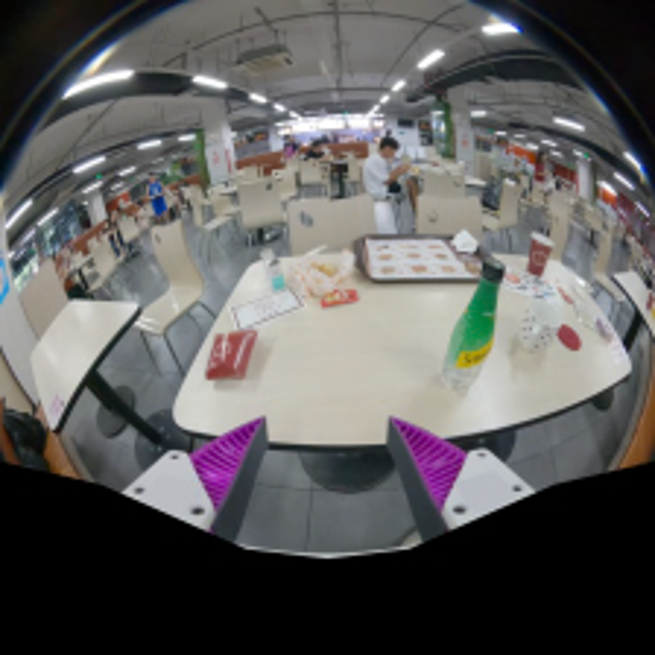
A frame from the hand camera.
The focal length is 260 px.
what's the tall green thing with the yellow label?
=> it's a drink bottle with a dark cap.
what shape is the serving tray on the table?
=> rectangular with rounded corners
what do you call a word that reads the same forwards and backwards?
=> a palindrome
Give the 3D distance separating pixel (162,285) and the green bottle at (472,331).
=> 2.883 metres
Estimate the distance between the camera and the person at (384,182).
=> 2.248 metres
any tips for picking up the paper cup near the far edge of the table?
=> grip it gently around the sides and keep it upright so it doesn't get crushed or spill.
